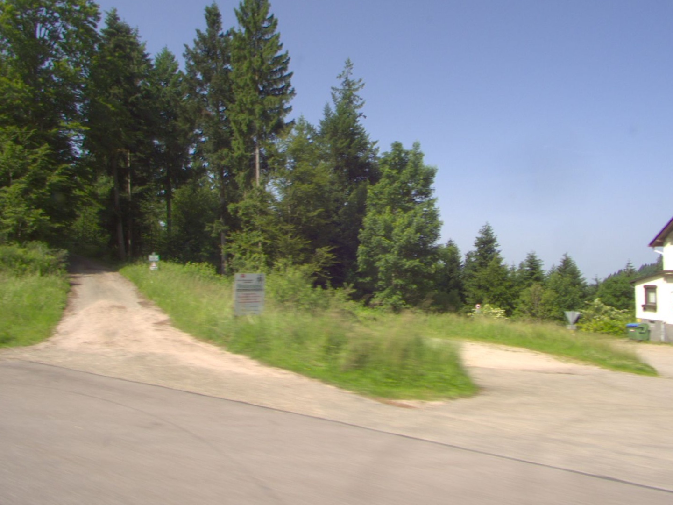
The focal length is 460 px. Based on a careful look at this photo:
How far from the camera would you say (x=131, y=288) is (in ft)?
80.9

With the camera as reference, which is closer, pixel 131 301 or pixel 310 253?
pixel 131 301

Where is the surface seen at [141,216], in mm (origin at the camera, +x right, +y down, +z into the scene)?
(-20269, -3543, 48079)

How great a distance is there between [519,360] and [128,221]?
4253 cm

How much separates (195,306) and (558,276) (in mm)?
52986

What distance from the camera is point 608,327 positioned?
4085 cm

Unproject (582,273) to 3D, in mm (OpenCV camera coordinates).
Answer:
(35449, 2995, 65550)

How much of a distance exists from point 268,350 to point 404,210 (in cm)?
2690

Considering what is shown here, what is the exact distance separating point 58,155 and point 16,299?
2353cm

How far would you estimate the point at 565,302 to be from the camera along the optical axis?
56.7m

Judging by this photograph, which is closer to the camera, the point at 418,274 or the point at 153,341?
the point at 153,341

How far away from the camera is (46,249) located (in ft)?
92.6

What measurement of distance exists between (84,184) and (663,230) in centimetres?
4265

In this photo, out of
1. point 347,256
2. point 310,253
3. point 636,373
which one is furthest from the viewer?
point 347,256

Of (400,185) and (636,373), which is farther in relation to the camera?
(400,185)

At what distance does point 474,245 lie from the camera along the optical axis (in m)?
66.2

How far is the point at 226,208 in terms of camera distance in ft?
142

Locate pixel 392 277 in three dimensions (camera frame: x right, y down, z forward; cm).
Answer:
(420, 178, 3422)

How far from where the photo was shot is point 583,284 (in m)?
64.0

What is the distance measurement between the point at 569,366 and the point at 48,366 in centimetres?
1879

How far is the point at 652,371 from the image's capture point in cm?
1891

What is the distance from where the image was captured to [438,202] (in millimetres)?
35204

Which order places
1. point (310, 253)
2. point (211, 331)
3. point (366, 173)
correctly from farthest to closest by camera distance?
point (366, 173) → point (310, 253) → point (211, 331)
